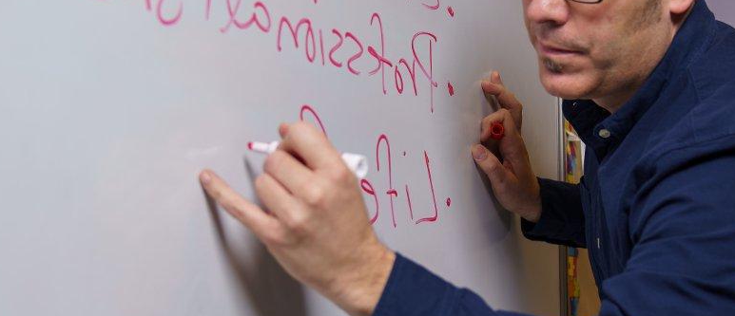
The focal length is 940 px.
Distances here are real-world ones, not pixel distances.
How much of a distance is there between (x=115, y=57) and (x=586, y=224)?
2.19 ft

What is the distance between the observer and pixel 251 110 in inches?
26.4

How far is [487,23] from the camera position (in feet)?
3.51

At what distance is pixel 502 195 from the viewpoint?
1065 millimetres

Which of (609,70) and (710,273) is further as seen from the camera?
(609,70)

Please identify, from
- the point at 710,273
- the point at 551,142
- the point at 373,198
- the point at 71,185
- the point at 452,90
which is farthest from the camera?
the point at 551,142

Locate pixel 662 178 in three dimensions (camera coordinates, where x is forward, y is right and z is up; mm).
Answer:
(717, 226, -16)

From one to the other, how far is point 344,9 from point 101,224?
313 millimetres

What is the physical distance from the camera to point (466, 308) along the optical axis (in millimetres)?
608

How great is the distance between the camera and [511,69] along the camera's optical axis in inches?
45.0

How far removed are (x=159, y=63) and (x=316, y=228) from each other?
0.14 meters

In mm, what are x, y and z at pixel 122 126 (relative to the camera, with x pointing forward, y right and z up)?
(564, -147, 19)

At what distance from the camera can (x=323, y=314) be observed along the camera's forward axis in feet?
2.47

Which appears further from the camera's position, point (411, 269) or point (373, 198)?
point (373, 198)

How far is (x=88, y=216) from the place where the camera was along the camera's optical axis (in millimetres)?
542

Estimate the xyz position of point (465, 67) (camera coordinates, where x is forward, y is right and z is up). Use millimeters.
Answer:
(1009, 106, 98)

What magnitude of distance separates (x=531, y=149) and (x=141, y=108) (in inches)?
27.8

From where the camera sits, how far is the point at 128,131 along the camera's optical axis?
1.86 ft

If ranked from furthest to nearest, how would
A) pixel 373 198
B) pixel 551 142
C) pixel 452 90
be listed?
pixel 551 142
pixel 452 90
pixel 373 198

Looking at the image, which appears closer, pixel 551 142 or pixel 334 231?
pixel 334 231

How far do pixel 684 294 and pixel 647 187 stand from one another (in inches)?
5.1

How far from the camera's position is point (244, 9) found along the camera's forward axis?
663 millimetres

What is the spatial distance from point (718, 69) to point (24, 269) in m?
0.62
